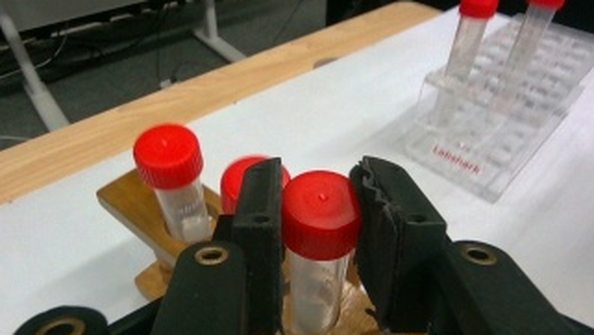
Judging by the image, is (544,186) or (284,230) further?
(544,186)

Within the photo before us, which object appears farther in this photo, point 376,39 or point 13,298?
point 376,39

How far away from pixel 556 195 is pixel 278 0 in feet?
7.14

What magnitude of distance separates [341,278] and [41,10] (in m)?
1.66

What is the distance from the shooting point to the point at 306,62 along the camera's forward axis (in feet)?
1.61

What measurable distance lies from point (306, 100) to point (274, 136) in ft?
0.21

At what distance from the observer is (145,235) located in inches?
6.32

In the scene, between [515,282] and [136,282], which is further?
[136,282]

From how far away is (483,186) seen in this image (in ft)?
0.98

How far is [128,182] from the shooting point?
17.9 centimetres

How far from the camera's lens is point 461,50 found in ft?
0.88

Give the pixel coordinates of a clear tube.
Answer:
(317, 282)

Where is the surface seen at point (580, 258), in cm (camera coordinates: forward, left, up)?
(26.3, -18.3, -5.9)

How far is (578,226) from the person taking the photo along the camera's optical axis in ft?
0.93

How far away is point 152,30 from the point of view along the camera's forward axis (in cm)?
192.9

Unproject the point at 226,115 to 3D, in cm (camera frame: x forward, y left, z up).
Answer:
(36.7, 6.5, 4.7)

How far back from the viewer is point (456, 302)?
64 millimetres

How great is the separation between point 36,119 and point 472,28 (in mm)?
1525
